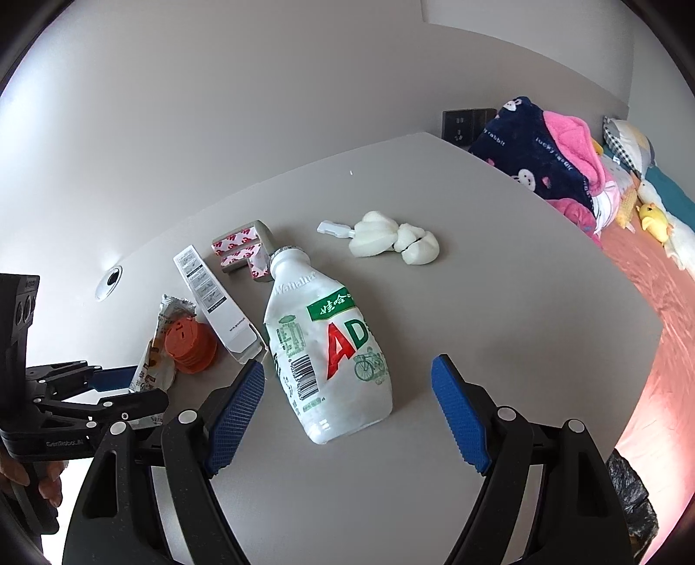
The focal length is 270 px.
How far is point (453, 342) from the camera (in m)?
0.183
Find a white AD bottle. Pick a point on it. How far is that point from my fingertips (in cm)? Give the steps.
Where the fingertips would meet: pixel (349, 366), depth ≈ 12.9 cm
White AD bottle: pixel (326, 352), depth ≈ 15.6 cm
Forward = object depth - fingertip depth = 15.6 - 12.9 = 2.7 cm
Right of the fingertips ≈ -1.4 cm
Down from the fingertips ≈ -0.1 cm
Distance = √(forward² + right² + down²) = √(2.7² + (-1.4)² + (-0.1)²) = 3.0 cm
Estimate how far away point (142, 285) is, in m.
0.263
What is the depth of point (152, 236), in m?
0.315
